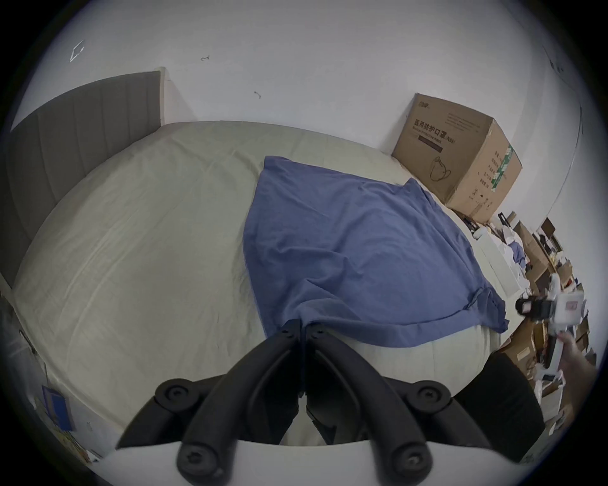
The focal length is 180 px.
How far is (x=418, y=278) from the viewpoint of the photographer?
0.918 feet

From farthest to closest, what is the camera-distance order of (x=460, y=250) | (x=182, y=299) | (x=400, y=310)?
(x=460, y=250)
(x=400, y=310)
(x=182, y=299)

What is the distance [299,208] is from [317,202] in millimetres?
51

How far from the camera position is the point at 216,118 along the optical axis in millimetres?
806

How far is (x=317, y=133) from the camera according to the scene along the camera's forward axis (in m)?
0.888

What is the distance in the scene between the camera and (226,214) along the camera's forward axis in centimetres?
28.9

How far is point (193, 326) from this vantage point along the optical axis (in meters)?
0.161

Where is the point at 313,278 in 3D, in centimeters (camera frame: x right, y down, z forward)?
(1.2, 4.6, 23.3)

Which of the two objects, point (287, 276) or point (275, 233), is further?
point (275, 233)

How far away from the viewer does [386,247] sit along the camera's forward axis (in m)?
0.310

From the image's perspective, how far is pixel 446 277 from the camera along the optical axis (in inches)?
11.70

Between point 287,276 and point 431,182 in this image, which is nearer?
point 287,276

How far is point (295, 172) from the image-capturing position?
43.2 centimetres

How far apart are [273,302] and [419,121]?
122.2 centimetres

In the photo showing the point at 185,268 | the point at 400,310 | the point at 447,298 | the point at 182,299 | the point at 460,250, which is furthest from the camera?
the point at 460,250

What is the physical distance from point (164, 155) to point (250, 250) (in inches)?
19.36

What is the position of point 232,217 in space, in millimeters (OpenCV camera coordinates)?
(-122, -45, 287)

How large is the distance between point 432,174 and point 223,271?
99.4 centimetres

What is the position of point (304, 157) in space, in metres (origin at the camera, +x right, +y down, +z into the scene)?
(-0.001, -0.281, 0.545)

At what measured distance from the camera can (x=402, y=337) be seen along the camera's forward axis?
0.656ft

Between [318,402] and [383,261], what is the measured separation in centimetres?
25.2

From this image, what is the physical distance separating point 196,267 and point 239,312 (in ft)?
0.281

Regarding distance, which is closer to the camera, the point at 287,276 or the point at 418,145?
the point at 287,276
